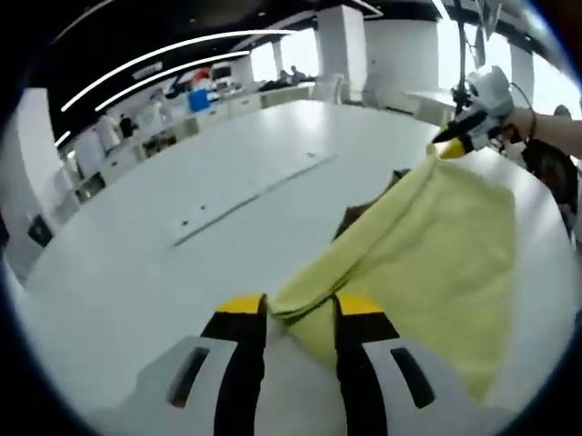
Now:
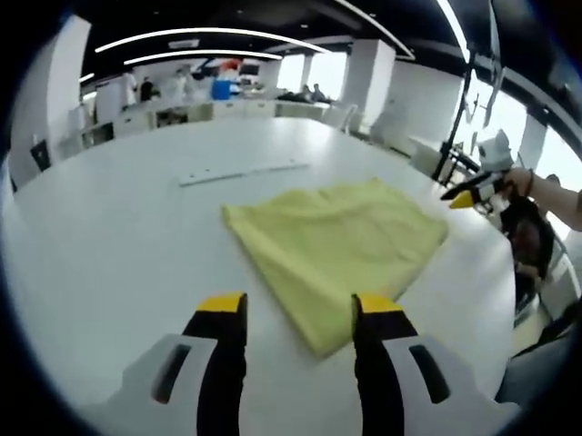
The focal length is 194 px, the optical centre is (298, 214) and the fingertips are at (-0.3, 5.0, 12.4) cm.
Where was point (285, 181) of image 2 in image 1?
[313, 186]
